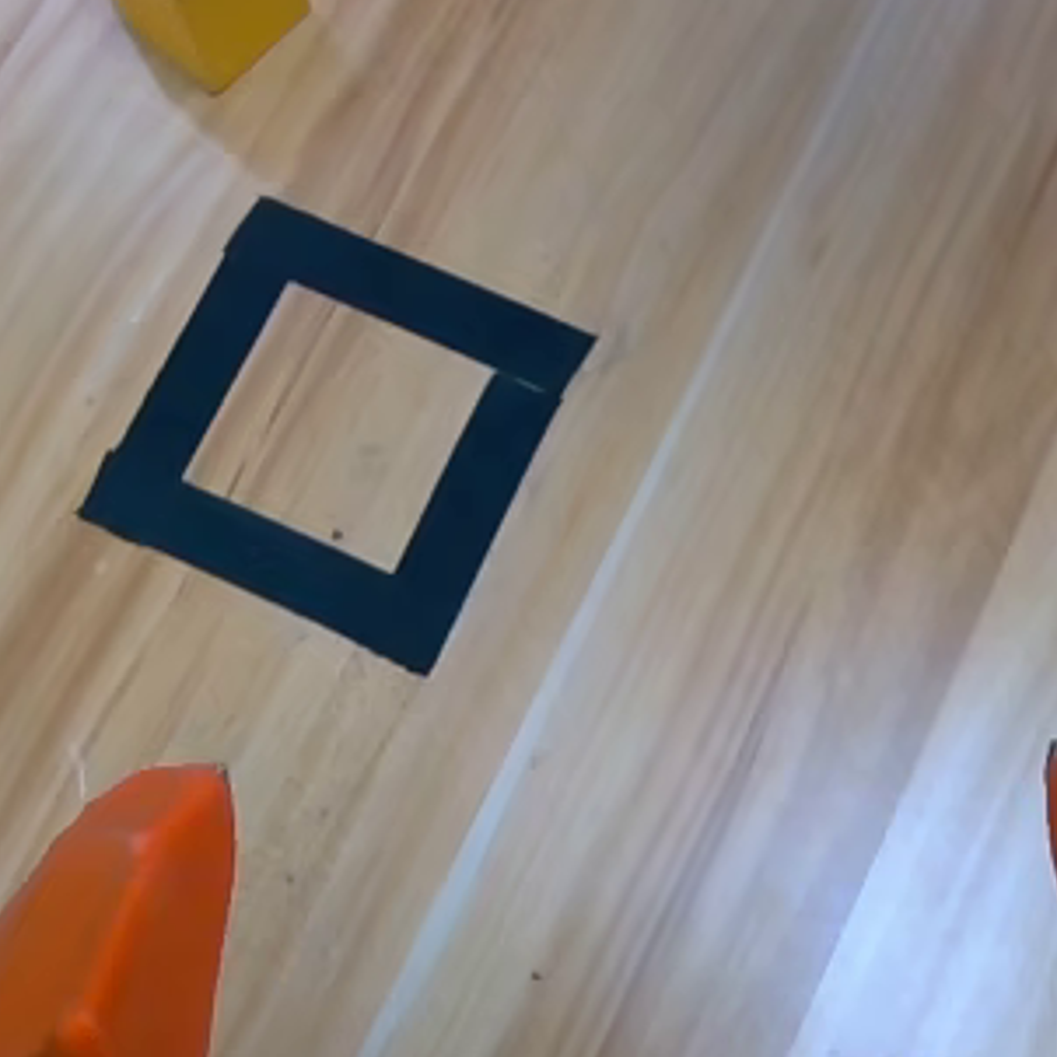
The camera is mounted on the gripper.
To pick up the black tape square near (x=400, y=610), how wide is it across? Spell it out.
one hundred millimetres

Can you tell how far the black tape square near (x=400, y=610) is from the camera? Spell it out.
three hundred fifty millimetres

